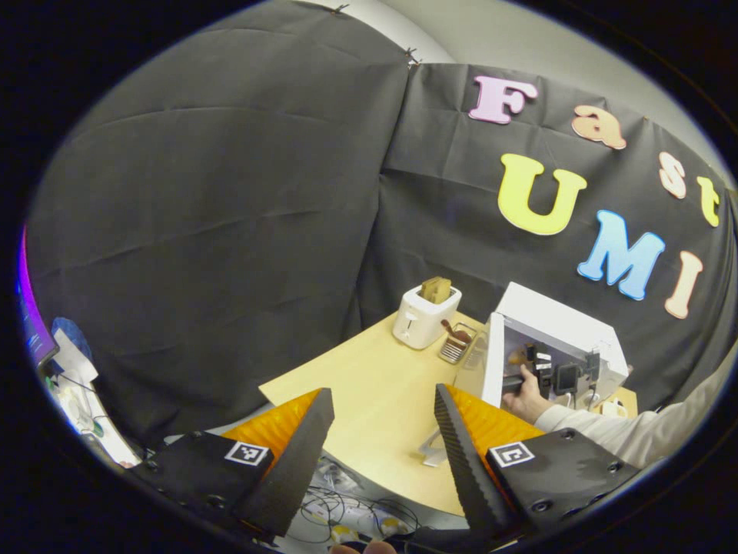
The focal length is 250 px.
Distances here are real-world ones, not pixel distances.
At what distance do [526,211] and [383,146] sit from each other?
2.204 ft

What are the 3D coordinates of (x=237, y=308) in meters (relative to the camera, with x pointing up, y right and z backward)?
(-0.127, -0.482, -0.797)

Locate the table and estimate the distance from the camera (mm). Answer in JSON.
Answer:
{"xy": [370, 385], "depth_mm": 603}

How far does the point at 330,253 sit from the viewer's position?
1.011 metres

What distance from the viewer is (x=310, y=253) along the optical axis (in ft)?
3.081

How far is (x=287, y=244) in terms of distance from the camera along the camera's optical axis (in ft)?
2.787

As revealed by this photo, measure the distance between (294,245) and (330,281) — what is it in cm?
27.7

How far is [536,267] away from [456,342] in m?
0.516

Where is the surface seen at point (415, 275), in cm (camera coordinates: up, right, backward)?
(1.0, 21.1, -110.4)

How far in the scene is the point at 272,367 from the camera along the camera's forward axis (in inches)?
40.03

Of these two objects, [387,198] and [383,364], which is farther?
[387,198]

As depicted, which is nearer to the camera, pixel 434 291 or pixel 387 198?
pixel 434 291

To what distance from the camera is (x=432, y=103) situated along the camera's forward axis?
33.44 inches

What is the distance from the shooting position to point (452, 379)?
645 millimetres

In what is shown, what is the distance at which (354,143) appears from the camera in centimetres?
83.4

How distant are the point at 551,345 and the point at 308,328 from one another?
38.04 inches

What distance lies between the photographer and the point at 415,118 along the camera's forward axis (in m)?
0.905
